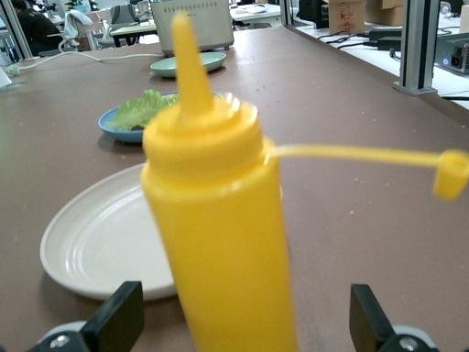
Considering only vertical motion in the image, which direction moves the gripper away from the yellow mustard bottle?

down

is the lettuce down or up from the yellow mustard bottle in the frame

up

Is the cream-white plate at [101, 243] supposed to come closer to the camera or go farther from the camera to get to the lettuce?

farther

To avoid a collision with the lettuce, should the gripper sidestep left or right?

right

What lateral direction should the gripper take to retreat from the cream-white plate at [101, 243]?

right

Which vertical direction in the frame gets the cream-white plate at [101, 243] over to the yellow mustard bottle?

up

In this wrist-camera image, is the yellow mustard bottle farther from the camera than the lettuce or closer to it?

closer

Compared with the yellow mustard bottle, which side is the cream-white plate at [101, 243] on in the image, left or right?

left

